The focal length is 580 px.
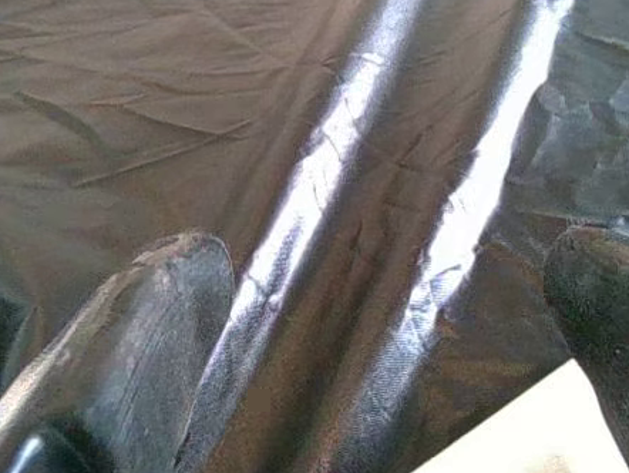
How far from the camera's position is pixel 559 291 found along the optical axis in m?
0.098

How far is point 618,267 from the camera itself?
3.17 inches

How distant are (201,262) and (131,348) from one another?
0.023 m

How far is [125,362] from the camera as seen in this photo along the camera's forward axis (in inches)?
2.62

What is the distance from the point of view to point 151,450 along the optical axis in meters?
0.073

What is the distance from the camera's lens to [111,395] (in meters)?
0.064

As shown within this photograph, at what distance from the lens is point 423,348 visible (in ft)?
0.535

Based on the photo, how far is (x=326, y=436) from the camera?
152 millimetres

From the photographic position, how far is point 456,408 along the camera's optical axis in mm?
155

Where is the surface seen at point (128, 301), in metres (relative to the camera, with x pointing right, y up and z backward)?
(-0.023, -0.008, -0.074)

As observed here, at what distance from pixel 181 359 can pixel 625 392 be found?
6.2 centimetres

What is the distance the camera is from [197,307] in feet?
0.285

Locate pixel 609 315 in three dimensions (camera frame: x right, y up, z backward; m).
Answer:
(0.044, -0.012, -0.083)

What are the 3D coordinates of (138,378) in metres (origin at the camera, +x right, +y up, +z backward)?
(-0.020, -0.016, -0.068)
